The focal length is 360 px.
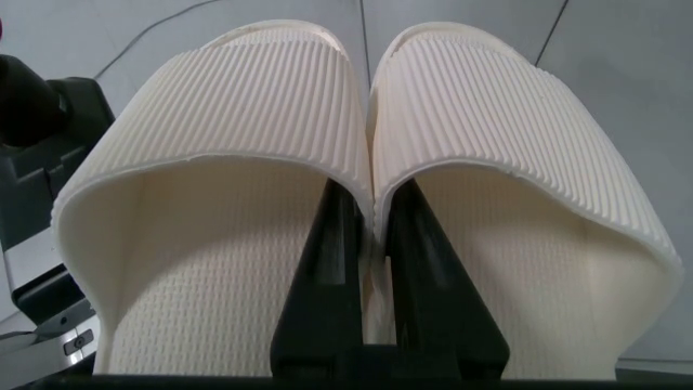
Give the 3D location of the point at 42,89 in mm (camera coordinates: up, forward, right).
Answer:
(112, 381, -328)

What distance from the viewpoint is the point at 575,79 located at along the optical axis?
0.299 meters

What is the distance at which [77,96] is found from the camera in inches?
16.41

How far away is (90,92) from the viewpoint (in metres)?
0.423

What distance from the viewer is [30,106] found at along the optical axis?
0.373 meters

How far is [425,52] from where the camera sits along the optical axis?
0.139 m

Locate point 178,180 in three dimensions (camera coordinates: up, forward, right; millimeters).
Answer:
(4, 124, -58)

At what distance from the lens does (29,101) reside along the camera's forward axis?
1.219ft

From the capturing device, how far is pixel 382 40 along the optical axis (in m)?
0.517

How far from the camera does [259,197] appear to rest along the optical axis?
0.433 ft

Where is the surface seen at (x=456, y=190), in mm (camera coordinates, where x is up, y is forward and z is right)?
(1, 137, 44)

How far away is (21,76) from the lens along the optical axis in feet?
1.191
